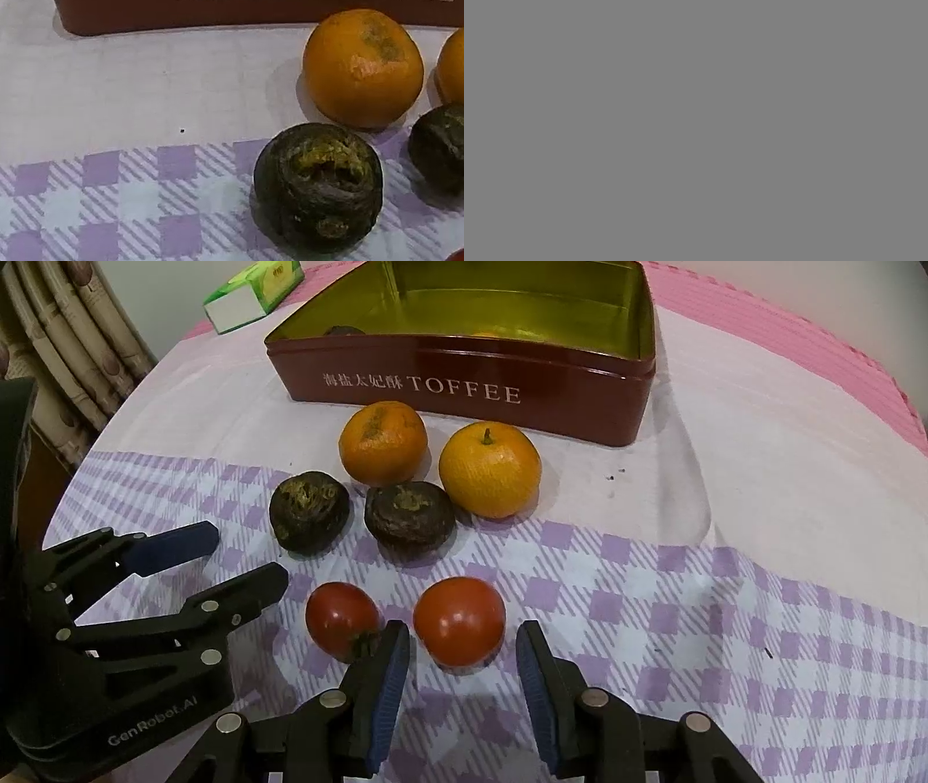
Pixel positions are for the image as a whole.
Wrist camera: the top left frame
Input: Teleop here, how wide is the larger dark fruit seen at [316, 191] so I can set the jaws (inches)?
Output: From the image, the width of the larger dark fruit seen at [316, 191] is estimated at 1.5 inches.
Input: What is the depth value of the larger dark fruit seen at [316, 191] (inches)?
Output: The camera is separated from the larger dark fruit seen at [316, 191] by 4.7 inches.
